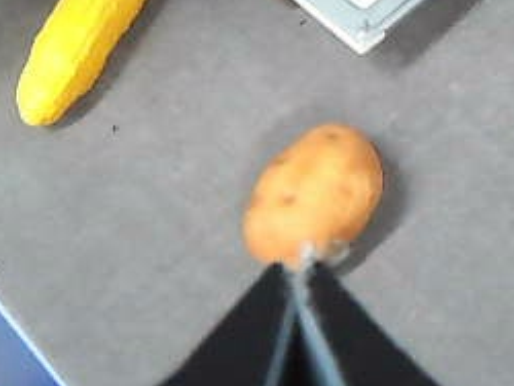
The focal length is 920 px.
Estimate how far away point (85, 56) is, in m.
0.575
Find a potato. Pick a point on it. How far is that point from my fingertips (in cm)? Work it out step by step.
Where the fingertips would meet: at (299, 284), depth ≈ 13.4 cm
Potato: at (317, 191), depth ≈ 49.3 cm
Ahead = object depth - fingertip depth = 49.3 - 13.4 = 35.9 cm
Right of the fingertips ≈ 0.9 cm
Down from the fingertips ≈ 2.0 cm
Total distance = sqrt(ahead^2 + right^2 + down^2) = sqrt(35.9^2 + 0.9^2 + 2.0^2) = 36.0 cm
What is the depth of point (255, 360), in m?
0.098
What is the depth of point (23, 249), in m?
0.550
